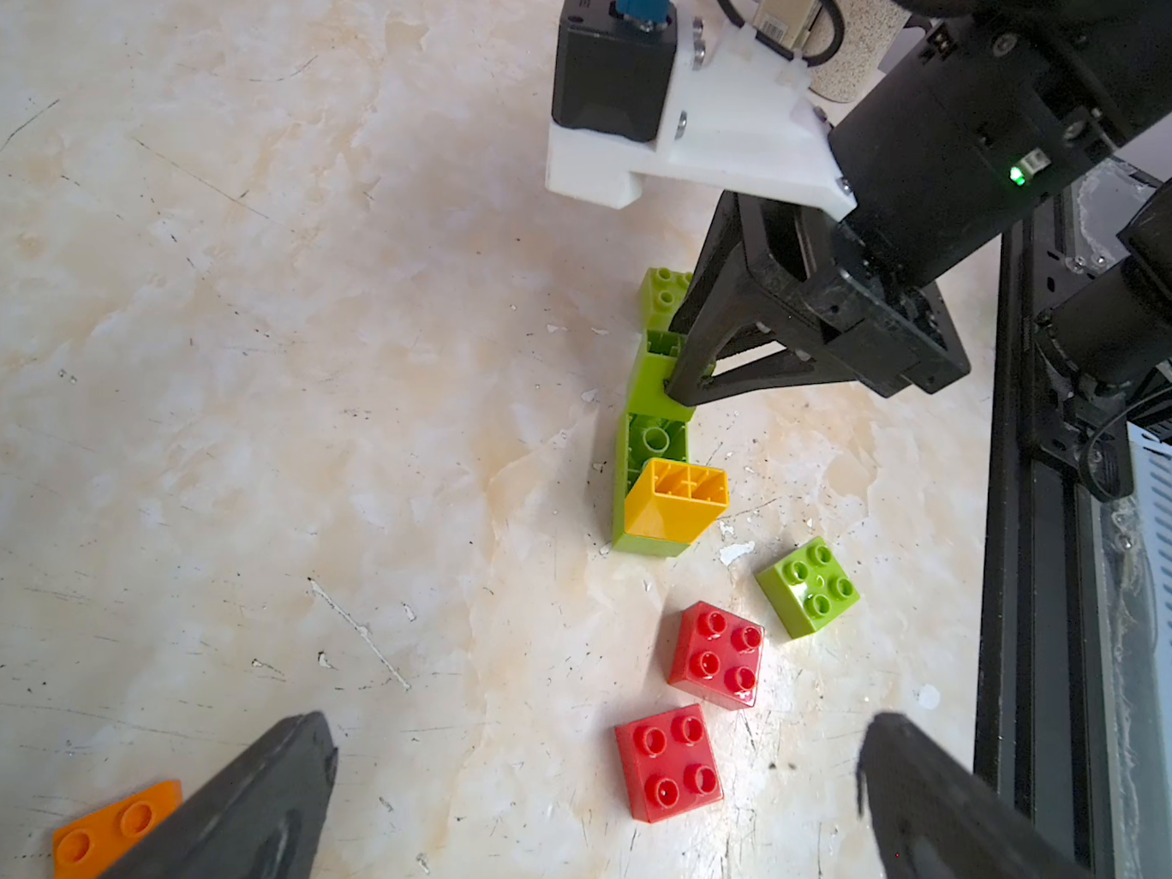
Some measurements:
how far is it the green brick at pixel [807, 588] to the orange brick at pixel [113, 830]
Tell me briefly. Close to 26.7 centimetres.
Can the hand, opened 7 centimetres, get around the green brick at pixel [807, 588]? yes
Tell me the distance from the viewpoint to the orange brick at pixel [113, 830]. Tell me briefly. Around 17.9 centimetres.
